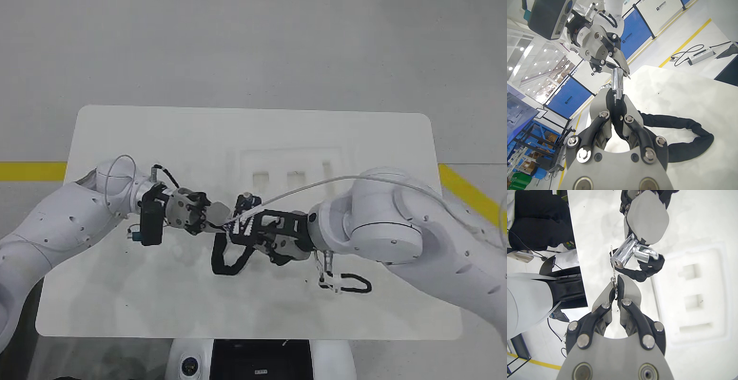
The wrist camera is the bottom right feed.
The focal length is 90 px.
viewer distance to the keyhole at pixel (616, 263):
103mm
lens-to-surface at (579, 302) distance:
715mm
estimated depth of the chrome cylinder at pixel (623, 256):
98mm
